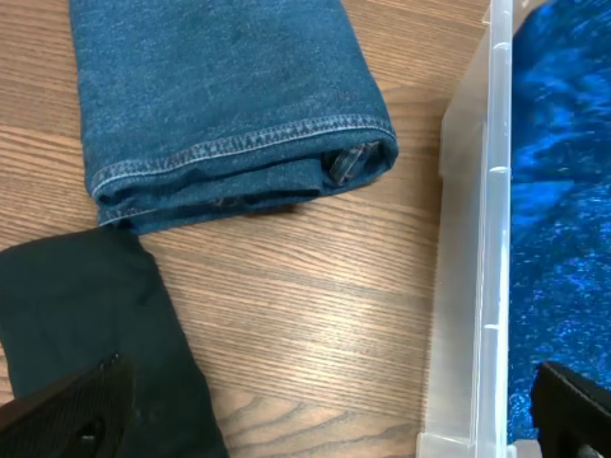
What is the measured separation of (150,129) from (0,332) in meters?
0.153

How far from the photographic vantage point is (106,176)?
9.88 inches

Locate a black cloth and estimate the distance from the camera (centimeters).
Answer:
(89,332), 26.2 centimeters

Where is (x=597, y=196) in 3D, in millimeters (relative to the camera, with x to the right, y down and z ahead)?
(170, -19, 228)

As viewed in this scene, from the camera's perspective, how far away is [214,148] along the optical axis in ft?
0.860

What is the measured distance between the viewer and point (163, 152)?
0.266 meters

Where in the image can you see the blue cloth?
[610, 153]

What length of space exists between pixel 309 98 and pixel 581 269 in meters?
0.198

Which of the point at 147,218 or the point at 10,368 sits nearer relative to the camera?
the point at 10,368

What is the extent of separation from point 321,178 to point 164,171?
3.98 inches

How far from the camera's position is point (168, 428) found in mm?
251

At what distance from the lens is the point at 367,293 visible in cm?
31.5

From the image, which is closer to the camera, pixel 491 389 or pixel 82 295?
pixel 491 389

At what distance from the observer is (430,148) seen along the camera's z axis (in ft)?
1.174

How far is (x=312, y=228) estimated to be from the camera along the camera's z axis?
328 millimetres

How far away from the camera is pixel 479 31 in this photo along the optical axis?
403mm

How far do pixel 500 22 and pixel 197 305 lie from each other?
0.271m

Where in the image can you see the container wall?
(476,256)

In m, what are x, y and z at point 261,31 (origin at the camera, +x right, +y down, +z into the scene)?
(-0.032, -0.145, 0.304)

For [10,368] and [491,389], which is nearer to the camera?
[491,389]
